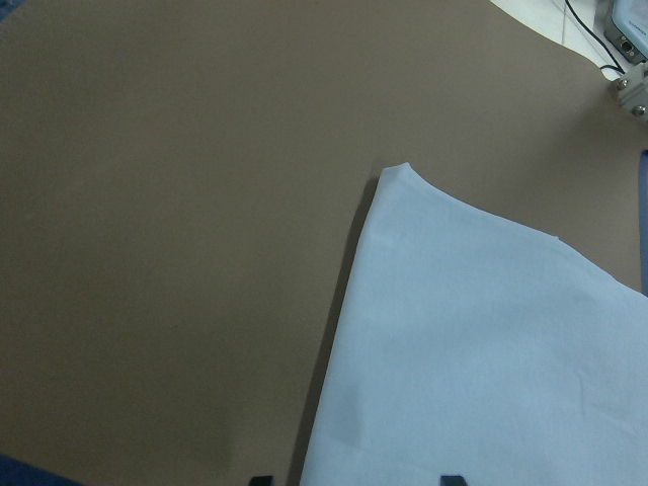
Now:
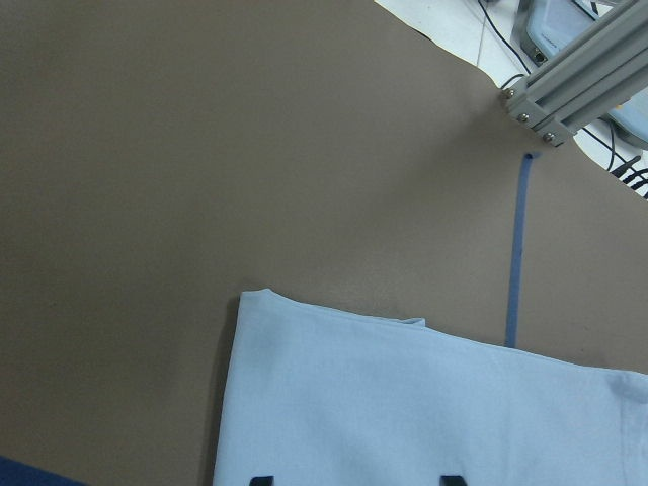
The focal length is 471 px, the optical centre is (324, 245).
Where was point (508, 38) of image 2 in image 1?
[592, 28]
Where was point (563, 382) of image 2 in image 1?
out of view
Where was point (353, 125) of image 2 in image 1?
[464, 121]
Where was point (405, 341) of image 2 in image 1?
[541, 361]
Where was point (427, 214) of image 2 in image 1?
[549, 217]
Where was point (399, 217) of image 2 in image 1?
[520, 221]
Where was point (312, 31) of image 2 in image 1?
[413, 23]
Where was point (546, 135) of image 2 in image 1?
out of view
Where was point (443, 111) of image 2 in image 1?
[554, 105]
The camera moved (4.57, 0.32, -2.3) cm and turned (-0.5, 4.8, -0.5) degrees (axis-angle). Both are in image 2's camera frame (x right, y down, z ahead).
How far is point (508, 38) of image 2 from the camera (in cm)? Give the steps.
In image 1: (592, 28)
Lens distortion: small
Corrected for the turn = (592, 28) rotated by (0.5, -4.8, 0.5) degrees = (545, 34)
Disparity in x = 545 - 508 = 37 px
Pixels from centre = 545 - 324 = 221 px
Depth = (focal length · move right - pixels from centre · move ahead) / disparity = (471 · 4.57 - 221 · (-2.3)) / 37 = (2152.47 - (-508.3)) / 37 = 2660.77 / 37 = 71.9 cm
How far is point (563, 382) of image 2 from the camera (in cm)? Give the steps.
In image 1: out of view, so can't triangulate
Depth by eye ≈ 33.8 cm
